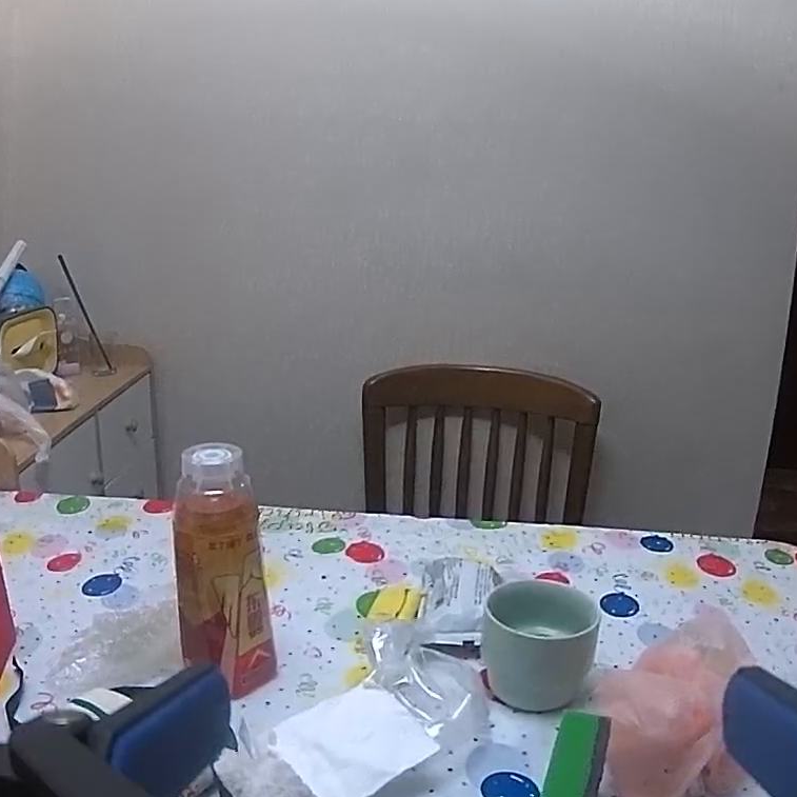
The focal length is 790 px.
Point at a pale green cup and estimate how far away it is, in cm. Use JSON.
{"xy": [531, 653], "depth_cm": 55.7}
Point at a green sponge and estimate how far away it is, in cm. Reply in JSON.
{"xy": [583, 734], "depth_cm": 45.9}
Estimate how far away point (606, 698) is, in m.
0.515
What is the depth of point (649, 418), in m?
1.596
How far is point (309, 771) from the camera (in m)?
0.471
